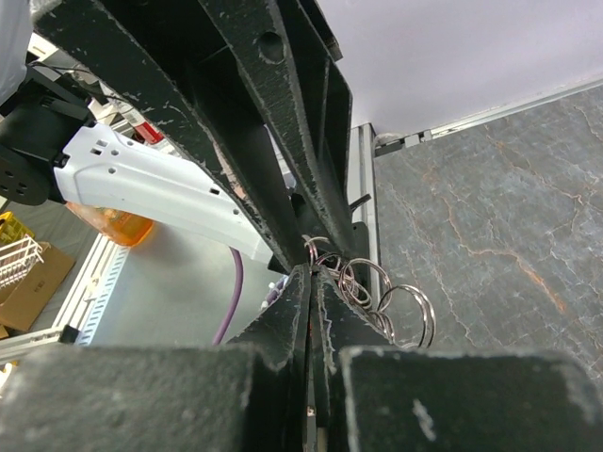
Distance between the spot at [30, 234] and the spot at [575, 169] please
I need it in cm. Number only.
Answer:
312.9
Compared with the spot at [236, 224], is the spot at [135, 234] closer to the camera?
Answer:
No.
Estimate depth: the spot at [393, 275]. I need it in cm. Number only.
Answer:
46.0
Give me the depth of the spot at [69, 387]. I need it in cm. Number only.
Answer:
3.2
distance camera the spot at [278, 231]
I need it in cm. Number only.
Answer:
15.4
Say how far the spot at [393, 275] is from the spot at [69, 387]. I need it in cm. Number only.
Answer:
44.8
